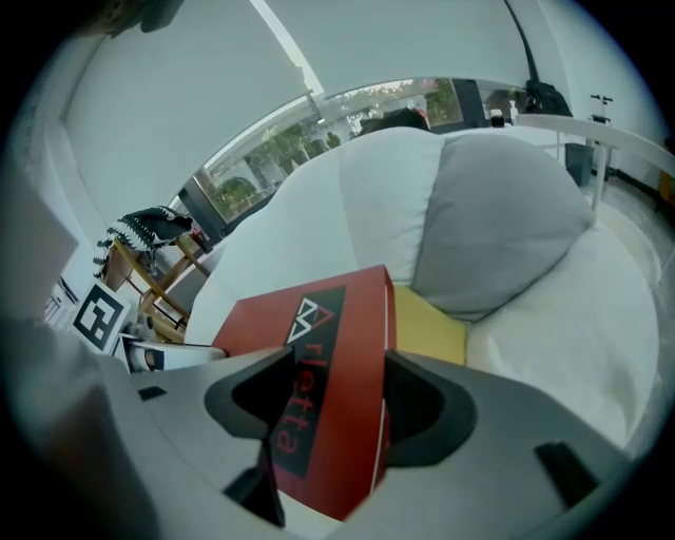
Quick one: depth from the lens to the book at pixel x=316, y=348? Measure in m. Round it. 0.10 metres.
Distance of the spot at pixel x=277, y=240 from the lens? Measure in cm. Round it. 40 centimetres.
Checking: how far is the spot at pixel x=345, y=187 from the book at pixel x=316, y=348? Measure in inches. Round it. 13 inches.
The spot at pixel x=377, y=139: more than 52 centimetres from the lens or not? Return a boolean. False
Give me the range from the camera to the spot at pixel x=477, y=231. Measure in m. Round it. 0.16 metres.
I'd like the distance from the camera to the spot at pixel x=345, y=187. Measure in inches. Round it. 13 inches.
